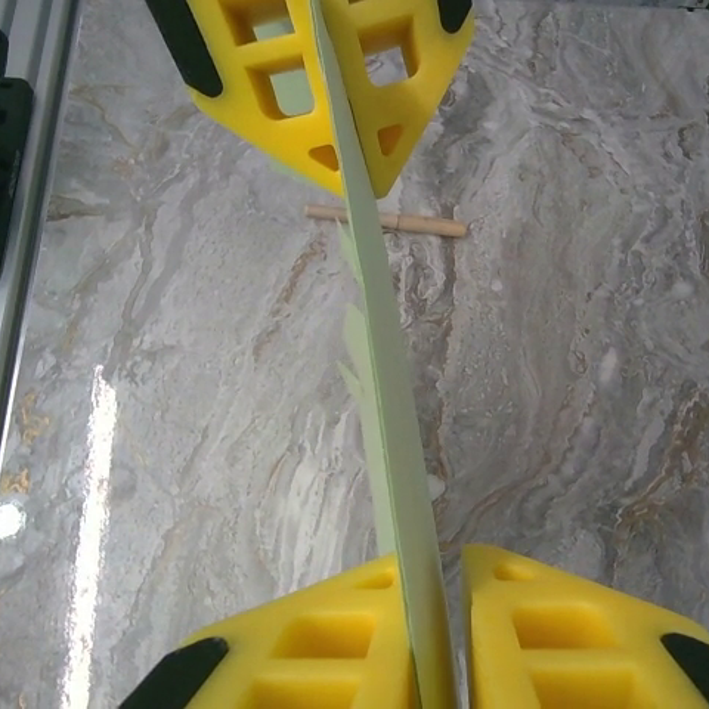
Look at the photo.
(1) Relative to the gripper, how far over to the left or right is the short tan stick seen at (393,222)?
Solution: Close to 3.7 cm left.
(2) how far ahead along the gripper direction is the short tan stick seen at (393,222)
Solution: It's 43.0 cm.
